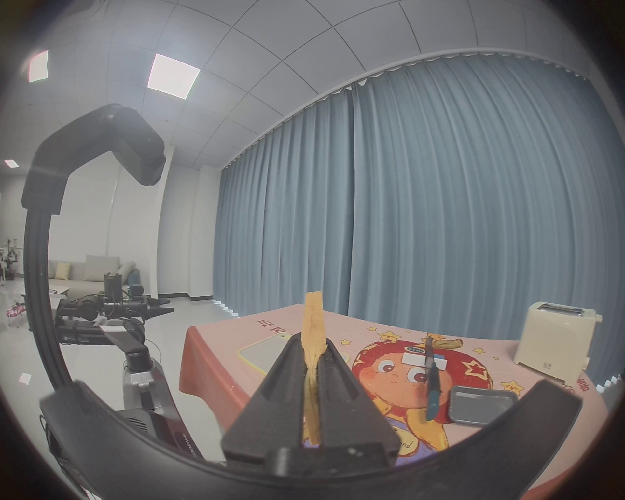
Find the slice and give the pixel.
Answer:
(314, 336)

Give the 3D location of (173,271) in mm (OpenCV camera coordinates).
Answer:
(-2730, 431, 2747)

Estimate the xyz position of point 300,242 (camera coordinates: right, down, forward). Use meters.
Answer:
(-0.112, -0.073, 1.649)

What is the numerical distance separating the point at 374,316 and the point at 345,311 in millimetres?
233

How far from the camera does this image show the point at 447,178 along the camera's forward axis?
84.6 centimetres

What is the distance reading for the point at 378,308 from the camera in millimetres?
1092

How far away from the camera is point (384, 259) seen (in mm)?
1091

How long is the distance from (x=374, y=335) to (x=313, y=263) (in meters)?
1.007

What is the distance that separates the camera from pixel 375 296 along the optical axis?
1115 mm

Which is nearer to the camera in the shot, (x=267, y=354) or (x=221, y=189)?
(x=267, y=354)

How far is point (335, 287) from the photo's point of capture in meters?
1.319

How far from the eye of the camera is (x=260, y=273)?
6.630 ft

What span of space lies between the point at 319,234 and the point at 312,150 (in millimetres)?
875

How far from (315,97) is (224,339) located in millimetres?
2368

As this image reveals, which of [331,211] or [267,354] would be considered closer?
[267,354]

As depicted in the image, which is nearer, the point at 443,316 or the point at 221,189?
the point at 443,316

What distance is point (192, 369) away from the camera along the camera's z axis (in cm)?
39.1

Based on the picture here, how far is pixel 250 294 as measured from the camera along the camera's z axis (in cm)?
215.6
